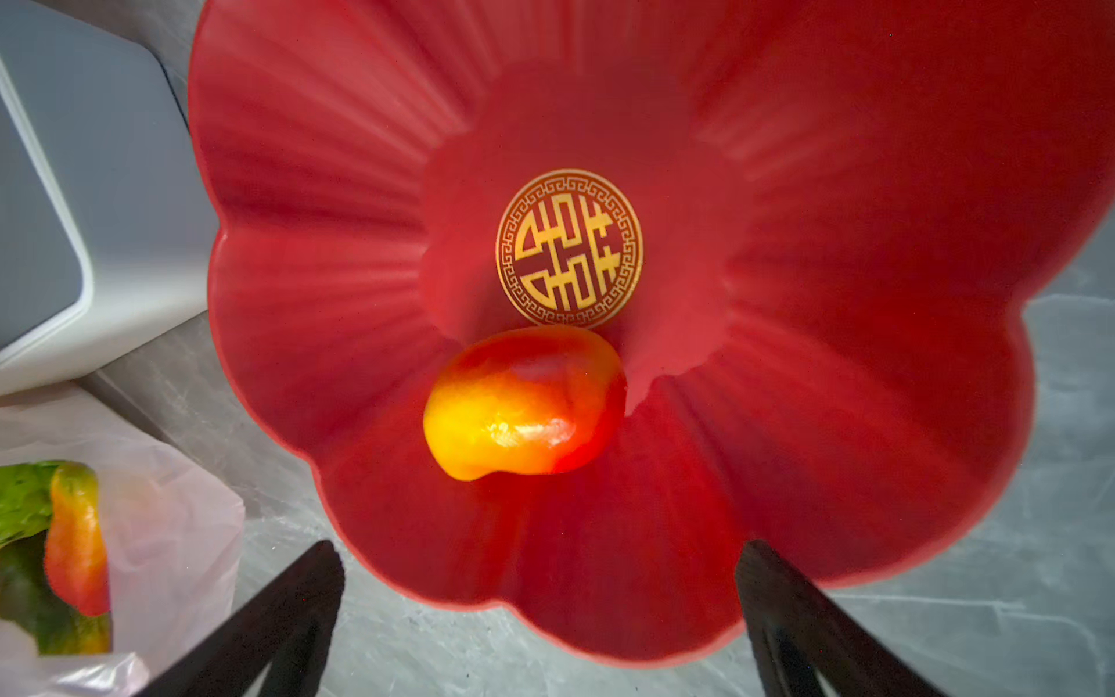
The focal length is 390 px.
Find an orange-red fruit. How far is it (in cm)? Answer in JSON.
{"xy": [524, 408], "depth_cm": 12.6}
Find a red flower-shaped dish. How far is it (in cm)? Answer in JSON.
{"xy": [857, 163], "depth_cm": 10.9}
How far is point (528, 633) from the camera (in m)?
0.20
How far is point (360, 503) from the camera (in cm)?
15.4
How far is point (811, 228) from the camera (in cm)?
12.2
